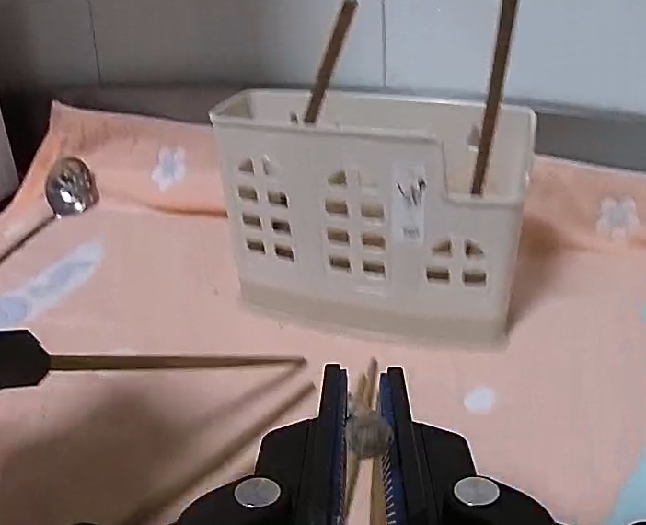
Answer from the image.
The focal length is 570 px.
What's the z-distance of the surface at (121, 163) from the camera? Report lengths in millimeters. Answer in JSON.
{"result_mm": 569}
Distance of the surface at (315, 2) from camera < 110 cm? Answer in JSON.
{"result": true}
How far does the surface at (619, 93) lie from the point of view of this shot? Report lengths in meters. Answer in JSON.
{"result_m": 0.401}
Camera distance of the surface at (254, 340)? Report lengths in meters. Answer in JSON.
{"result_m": 0.378}
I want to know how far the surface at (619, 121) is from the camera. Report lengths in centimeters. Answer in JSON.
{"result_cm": 39.0}
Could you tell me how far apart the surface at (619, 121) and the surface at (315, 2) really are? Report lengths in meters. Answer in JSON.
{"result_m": 0.275}
